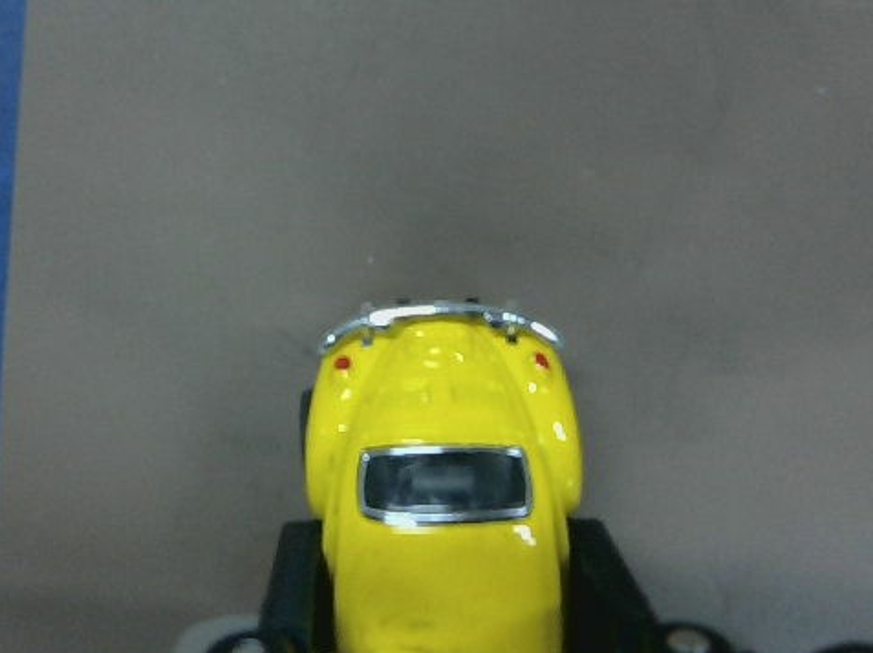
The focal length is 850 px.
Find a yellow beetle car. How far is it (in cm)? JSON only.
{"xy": [440, 518], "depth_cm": 13.0}
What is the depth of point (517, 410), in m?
0.143
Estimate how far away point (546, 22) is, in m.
0.183
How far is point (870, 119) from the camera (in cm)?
18.5
